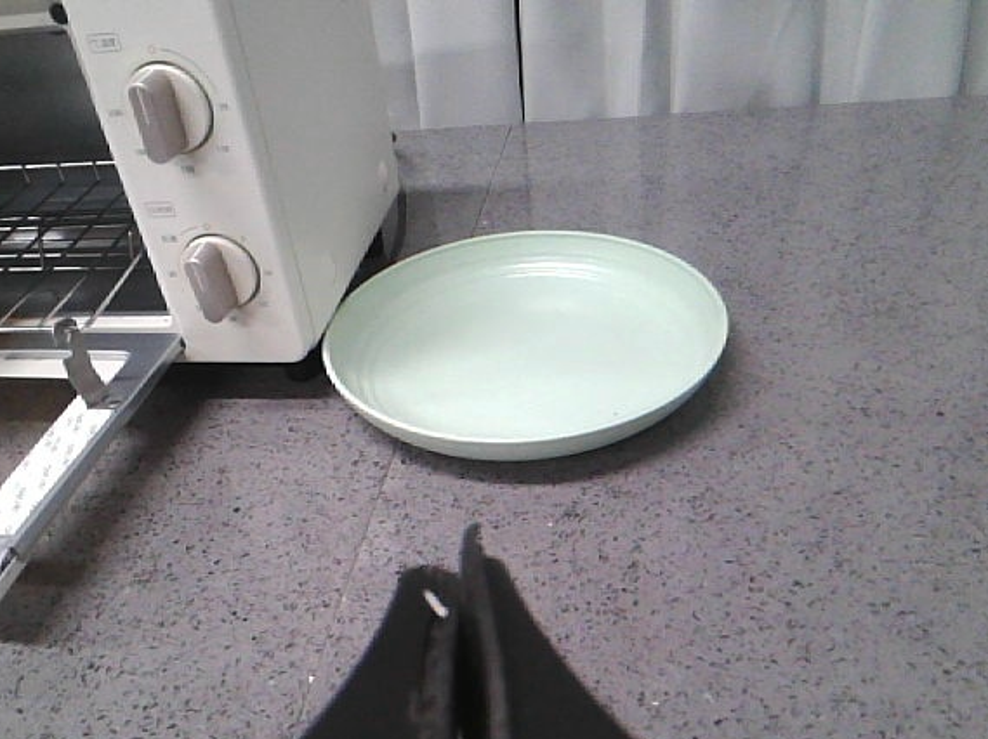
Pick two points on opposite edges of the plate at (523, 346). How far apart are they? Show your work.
Actual size ≈ 18.7 cm
Edge pixels: (323, 345), (723, 345)
Size in pixels = 723 - 323 = 400 px
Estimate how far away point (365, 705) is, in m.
0.08
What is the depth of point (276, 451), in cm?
40.2
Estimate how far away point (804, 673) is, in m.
0.28
